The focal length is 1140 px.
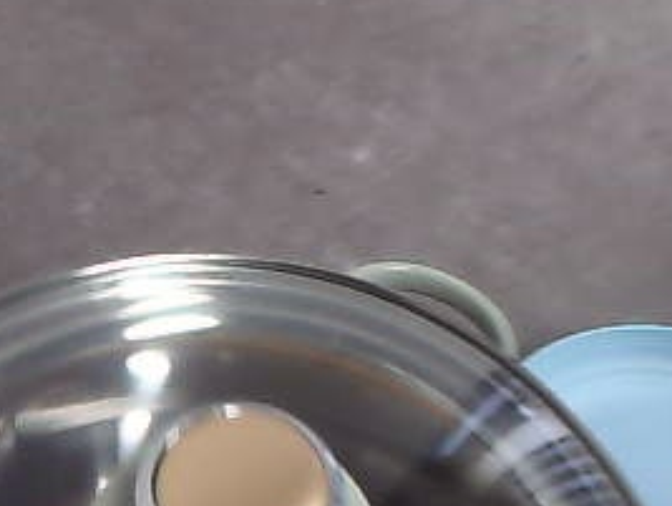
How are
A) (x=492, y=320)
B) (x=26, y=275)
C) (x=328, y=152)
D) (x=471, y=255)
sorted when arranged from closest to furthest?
(x=492, y=320) → (x=26, y=275) → (x=471, y=255) → (x=328, y=152)

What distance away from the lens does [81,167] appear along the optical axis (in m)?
0.61

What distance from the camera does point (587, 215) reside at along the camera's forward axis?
62.9 cm

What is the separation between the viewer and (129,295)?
0.37 meters

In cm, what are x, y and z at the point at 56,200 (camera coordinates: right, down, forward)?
(-14.4, -2.7, 58.6)

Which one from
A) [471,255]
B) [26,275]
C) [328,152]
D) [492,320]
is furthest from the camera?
[328,152]

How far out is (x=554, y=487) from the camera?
0.35 meters

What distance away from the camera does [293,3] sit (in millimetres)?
743

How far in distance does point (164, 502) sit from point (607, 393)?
0.31 m

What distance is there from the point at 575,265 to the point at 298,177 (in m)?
0.15

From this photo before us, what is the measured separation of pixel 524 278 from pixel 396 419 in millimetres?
230

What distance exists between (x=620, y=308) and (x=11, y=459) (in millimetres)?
340

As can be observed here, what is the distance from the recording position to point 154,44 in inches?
27.26

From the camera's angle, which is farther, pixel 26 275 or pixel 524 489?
pixel 26 275

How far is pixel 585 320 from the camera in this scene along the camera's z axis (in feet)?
1.88

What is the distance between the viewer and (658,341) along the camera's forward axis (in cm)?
54.6

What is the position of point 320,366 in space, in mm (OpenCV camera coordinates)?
(-5, 37, 379)

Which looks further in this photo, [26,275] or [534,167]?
[534,167]

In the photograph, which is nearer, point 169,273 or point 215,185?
point 169,273

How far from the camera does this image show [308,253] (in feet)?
1.91

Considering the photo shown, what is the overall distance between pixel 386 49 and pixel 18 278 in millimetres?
287

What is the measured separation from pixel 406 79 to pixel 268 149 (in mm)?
114

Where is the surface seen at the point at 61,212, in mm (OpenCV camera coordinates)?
(-140, -21, 581)
